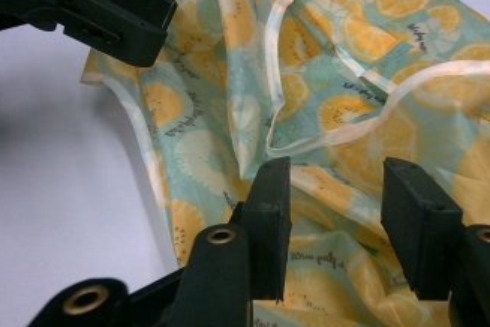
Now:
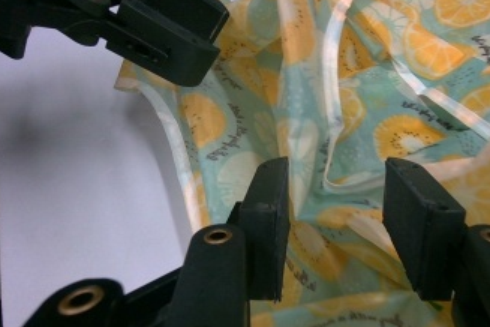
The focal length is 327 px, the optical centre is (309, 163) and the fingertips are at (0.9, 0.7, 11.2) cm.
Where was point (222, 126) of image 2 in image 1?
[179, 109]
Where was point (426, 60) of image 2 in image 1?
[364, 46]
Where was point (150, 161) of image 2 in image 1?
[118, 147]
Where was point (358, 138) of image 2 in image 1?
[304, 116]
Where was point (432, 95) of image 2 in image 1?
[368, 75]
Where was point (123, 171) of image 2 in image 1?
[92, 159]
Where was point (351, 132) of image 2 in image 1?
[297, 111]
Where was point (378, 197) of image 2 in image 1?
[315, 159]
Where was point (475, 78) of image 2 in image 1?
[402, 58]
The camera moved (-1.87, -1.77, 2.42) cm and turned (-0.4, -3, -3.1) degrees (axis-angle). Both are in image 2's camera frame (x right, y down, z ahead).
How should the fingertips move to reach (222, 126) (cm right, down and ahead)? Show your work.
In image 1: (179, 109)
Lens distortion: small
Without the rotation = (179, 109) rotated by (0.4, 3, 3.1) degrees = (201, 101)
Parallax in y = 101 - 126 = -25 px
Pixels from centre = 101 - 163 = -62 px
Depth = (focal length × move down - pixels from centre × move ahead) / parallax = (327 × (-1.77) - (-62) × 2.42) / (-25) = (-578.79 - (-150.04)) / (-25) = -428.75 / (-25) = 17.1 cm
Right of the camera = (x - centre x) × depth / focal length = (222 - 309) × 17.1 / 327 = -4.5 cm
Down from the camera = (y - centre y) × depth / focal length = (126 - 163) × 17.1 / 327 = -1.9 cm
Offset = (right, down, depth) - fingertips = (-4.5, -1.9, 17.1) - (0.9, 0.7, 11.2) = (-5.4, -2.6, 5.9) cm
Would closing now pinch that exact spot? no
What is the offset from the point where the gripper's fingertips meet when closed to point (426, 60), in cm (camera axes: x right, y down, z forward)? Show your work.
In image 1: (364, 46)
Lens distortion: small
Without the rotation = (364, 46) rotated by (0.4, 3, 3.1) degrees = (388, 46)
Parallax in x = 388 - 426 = -38 px
Pixels from centre = 388 - 309 = 79 px
Depth = (focal length × move right - pixels from centre × move ahead) / parallax = (327 × (-1.87) - 79 × 2.42) / (-38) = (-611.49 - 191.18) / (-38) = -802.67 / (-38) = 21.1 cm
Right of the camera = (x - centre x) × depth / focal length = (426 - 309) × 21.1 / 327 = 7.5 cm
Down from the camera = (y - centre y) × depth / focal length = (60 - 163) × 21.1 / 327 = -6.6 cm
Offset = (right, down, depth) - fingertips = (7.5, -6.6, 21.1) - (0.9, 0.7, 11.2) = (6.6, -7.3, 9.9) cm
Would closing now pinch that exact spot? no
